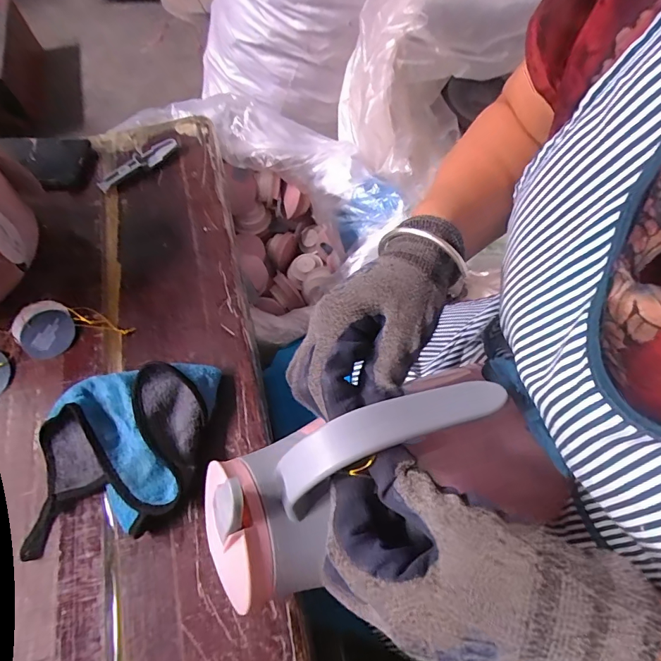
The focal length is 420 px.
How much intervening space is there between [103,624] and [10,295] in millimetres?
310

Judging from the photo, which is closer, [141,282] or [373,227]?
[141,282]

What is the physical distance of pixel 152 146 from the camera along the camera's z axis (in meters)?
0.519

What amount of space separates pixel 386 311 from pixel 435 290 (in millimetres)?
36

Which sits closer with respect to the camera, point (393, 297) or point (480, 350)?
point (393, 297)

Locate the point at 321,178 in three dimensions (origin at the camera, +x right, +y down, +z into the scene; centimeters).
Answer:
(-1.4, -24.1, 66.8)

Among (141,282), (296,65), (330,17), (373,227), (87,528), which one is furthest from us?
(296,65)

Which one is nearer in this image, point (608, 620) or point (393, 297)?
point (608, 620)

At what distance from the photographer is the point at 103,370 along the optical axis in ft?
1.276

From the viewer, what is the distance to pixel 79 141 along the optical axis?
514 millimetres

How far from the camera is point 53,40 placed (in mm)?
1699

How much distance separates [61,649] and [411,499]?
27.8cm

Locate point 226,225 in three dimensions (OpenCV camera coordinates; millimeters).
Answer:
(-117, -118, 474)

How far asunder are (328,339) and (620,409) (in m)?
0.140

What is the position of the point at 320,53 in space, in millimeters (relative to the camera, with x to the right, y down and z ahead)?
(-19, -563, 855)

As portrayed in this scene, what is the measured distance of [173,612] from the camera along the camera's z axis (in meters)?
0.301

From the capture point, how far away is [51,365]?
393 millimetres

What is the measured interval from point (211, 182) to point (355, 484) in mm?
407

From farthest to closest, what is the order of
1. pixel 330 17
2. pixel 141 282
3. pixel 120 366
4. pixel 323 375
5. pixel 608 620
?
pixel 330 17, pixel 141 282, pixel 120 366, pixel 323 375, pixel 608 620

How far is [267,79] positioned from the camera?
3.042 ft

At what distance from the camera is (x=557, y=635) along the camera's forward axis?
0.532ft

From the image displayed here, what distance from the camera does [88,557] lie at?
0.316m

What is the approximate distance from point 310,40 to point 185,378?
788 millimetres
